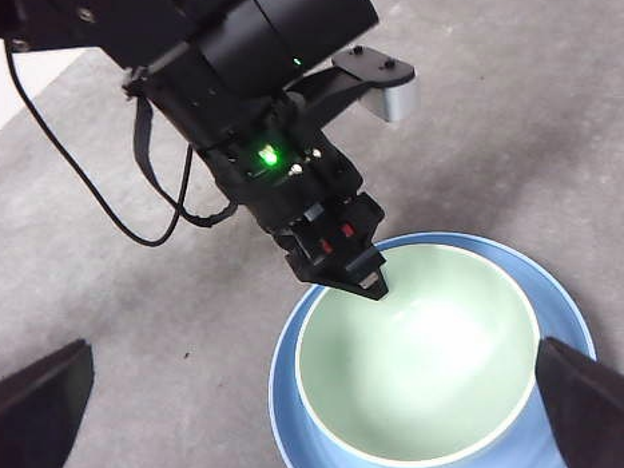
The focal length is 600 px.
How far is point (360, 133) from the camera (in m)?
0.553
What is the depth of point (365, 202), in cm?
33.9
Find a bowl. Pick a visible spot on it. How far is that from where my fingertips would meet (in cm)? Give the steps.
Where the fingertips would meet: at (318, 358), depth ≈ 12.3 cm
Bowl: at (417, 376), depth ≈ 37.4 cm
Forward = object depth - fingertip depth = 37.4 - 12.3 = 25.1 cm
Right of the fingertips ≈ 6.3 cm
Down from the fingertips ≈ 7.1 cm
Distance = √(forward² + right² + down²) = √(25.1² + 6.3² + 7.1²) = 26.8 cm
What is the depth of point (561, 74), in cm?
51.6
